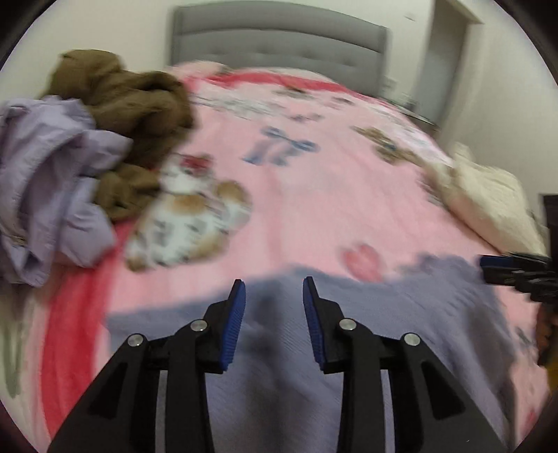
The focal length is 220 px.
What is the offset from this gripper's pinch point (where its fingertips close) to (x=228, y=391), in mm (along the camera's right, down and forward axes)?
(-37, 87, 1)

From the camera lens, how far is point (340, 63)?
1.084 m

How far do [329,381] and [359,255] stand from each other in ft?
0.573

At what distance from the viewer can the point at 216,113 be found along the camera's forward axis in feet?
1.817

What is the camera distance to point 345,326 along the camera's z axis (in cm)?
7.6

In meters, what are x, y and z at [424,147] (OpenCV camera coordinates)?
(0.550, -0.325, 0.611)

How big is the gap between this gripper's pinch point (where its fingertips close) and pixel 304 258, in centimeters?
13.0

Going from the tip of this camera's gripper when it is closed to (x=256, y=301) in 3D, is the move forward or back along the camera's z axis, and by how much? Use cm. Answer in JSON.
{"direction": "forward", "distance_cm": 4.9}

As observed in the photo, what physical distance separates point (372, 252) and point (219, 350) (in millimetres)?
263

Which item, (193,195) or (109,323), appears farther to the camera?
(193,195)

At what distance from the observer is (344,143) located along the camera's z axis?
48.8cm

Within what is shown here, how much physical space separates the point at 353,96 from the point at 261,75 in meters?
0.496

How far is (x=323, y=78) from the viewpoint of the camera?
1.000m

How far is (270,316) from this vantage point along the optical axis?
16.9cm

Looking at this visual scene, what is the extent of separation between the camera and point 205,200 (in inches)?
11.78

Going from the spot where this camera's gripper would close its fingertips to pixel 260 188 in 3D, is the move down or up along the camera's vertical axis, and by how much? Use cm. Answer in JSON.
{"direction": "up", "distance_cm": 10.6}

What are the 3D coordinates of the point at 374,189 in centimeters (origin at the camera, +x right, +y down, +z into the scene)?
(18.8, -8.8, 37.5)

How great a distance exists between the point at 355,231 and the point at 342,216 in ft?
0.104

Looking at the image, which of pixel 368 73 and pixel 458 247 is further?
pixel 368 73

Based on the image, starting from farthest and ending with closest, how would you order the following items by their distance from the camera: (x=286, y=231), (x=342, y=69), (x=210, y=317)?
(x=342, y=69) → (x=286, y=231) → (x=210, y=317)

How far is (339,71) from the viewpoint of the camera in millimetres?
1119

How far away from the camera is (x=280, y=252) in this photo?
257 millimetres

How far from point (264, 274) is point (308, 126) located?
1.534 feet

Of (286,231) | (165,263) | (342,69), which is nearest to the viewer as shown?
(165,263)

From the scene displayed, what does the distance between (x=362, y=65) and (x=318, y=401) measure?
1763 millimetres

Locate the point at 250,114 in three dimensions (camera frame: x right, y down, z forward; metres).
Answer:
(-0.077, -0.352, 0.557)

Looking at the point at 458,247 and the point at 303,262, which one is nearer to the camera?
the point at 303,262
